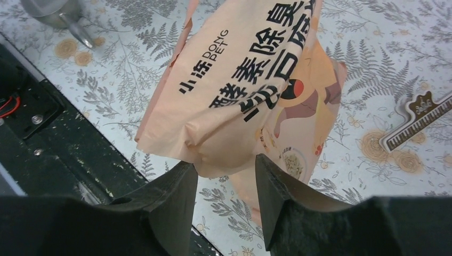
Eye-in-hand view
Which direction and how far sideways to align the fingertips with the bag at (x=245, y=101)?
0.4 in right.
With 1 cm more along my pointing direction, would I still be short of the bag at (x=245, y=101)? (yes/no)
Yes.
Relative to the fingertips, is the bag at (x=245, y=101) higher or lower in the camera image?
Higher.
